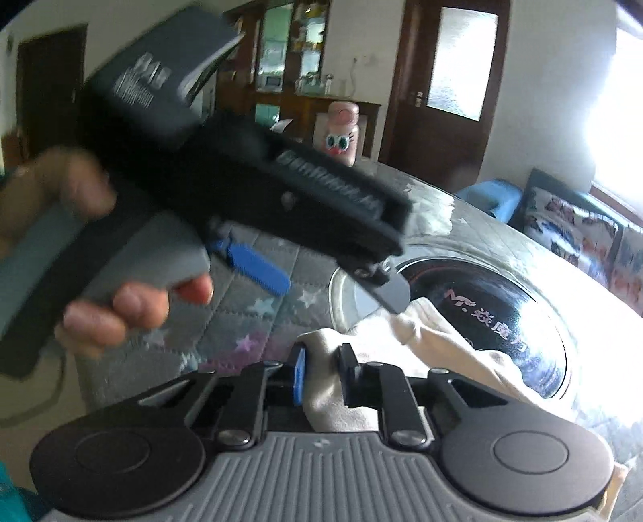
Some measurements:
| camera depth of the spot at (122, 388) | 17 cm |
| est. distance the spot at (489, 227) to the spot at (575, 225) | 130 cm |
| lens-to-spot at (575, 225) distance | 118 cm |
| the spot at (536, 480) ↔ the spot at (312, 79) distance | 283 cm |
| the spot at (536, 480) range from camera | 4 cm |
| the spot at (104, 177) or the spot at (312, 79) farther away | The spot at (312, 79) |
